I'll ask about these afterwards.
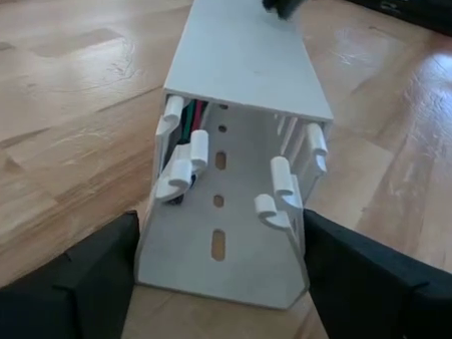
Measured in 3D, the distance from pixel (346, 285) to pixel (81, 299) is 6.0 cm.
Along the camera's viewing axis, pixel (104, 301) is 7.1 cm out.
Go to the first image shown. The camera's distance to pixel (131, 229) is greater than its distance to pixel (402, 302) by 2.9 cm.
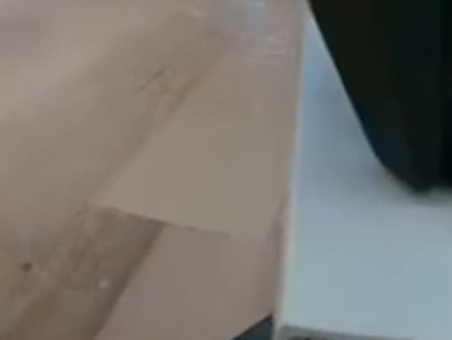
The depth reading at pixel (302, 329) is 8.4 cm.
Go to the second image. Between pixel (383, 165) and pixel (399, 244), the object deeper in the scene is pixel (383, 165).
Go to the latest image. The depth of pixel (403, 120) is 11.4 cm.
